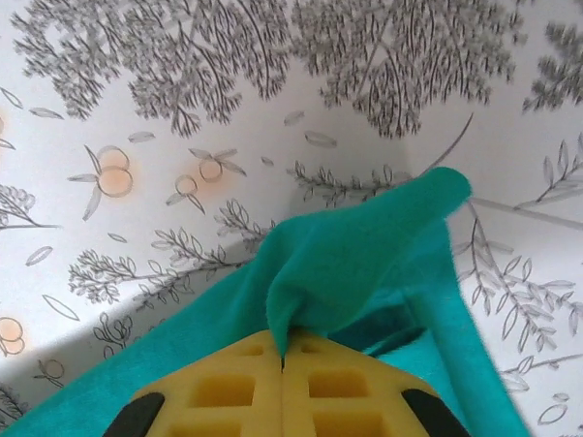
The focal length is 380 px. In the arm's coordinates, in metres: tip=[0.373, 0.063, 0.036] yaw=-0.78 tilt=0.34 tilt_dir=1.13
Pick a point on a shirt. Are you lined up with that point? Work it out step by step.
Shirt: pixel (352, 257)
Going straight down, the gripper lands at: (289, 310)
Gap right in the picture ≈ 0.018 m
Gap up in the picture ≈ 0.022 m
Picture right, in the arm's axes = (cos(yaw), sin(yaw)) = (cos(-0.78), sin(-0.78)) = (0.711, -0.703)
Picture up, in the arm's axes = (-sin(yaw), cos(yaw)) = (0.703, 0.711)
Move = gap right * picture right + gap up * picture up = 0.018 * (0.711, -0.703) + 0.022 * (0.703, 0.711) = (0.028, 0.003) m
Goal = tip + move = (0.373, 0.063) + (0.028, 0.003) = (0.401, 0.066) m
Distance to move = sqrt(0.028^2 + 0.003^2) = 0.028 m
Lined up (within 0.02 m)? 0.028 >= 0.02, so no
